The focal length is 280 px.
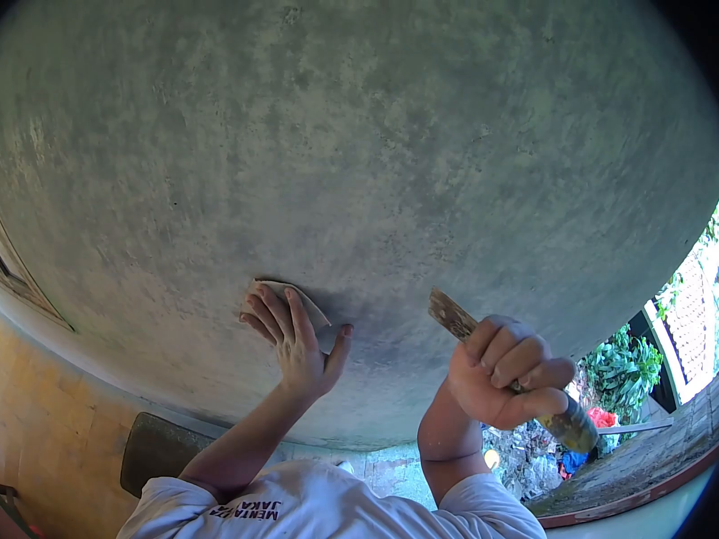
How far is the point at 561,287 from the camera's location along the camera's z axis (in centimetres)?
27.2

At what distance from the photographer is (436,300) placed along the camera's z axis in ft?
0.77

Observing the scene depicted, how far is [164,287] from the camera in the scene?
11.52 inches

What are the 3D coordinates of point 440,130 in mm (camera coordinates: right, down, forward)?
(56, -93, 163)

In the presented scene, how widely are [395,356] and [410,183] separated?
271mm

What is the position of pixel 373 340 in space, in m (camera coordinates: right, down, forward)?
(0.020, 0.092, 0.355)

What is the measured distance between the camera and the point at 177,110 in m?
0.14

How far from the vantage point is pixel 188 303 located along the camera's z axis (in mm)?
315

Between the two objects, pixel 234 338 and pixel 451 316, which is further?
pixel 234 338

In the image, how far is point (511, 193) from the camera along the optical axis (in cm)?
19.4

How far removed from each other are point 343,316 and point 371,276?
0.255 ft

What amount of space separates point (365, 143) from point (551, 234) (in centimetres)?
19.4

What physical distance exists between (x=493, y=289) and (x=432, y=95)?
0.690 feet

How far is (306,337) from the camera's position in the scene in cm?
30.0

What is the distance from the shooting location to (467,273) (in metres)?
0.26

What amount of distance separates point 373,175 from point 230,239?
14.3 centimetres

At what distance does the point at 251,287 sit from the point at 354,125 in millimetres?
203

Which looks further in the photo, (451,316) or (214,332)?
(214,332)

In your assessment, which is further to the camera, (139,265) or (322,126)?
(139,265)

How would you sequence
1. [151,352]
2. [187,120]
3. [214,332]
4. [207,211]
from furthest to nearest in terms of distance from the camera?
1. [151,352]
2. [214,332]
3. [207,211]
4. [187,120]

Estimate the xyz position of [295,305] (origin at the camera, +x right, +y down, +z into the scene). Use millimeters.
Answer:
(-67, 38, 285)

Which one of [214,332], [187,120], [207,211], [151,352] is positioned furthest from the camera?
[151,352]

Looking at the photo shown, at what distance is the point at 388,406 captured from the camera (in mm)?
590
